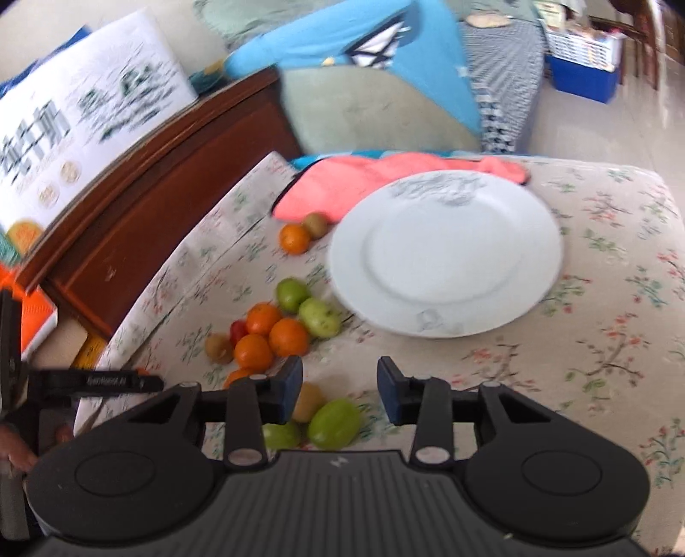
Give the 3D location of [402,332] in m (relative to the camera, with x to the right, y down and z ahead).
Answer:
(0.044, 0.030, 0.211)

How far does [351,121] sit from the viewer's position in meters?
0.45

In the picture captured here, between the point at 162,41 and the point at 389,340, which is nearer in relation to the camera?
the point at 389,340

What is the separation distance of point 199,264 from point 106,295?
136mm

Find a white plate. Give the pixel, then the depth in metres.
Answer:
(445,253), 0.258 metres

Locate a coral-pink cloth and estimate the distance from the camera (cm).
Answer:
(368, 176), 34.9 cm

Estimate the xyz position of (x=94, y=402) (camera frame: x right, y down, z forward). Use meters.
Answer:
(-0.296, 0.140, 0.286)

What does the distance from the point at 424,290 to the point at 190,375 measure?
0.23 metres

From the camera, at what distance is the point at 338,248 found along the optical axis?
0.956ft

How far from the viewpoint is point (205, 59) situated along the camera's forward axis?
0.65 meters

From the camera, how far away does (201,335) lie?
1.002ft

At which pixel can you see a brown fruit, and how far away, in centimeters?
(316,225), 33.4 centimeters

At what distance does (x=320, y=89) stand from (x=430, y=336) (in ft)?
1.38

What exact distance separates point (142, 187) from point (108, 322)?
182 millimetres

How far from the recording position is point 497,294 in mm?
208

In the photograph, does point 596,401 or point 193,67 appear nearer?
point 596,401

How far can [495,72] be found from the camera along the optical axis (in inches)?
19.92

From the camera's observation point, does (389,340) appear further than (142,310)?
No

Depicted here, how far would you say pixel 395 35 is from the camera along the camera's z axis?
301 mm

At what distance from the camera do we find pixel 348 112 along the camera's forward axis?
0.44m

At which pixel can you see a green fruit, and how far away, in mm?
(334, 422), 176 mm
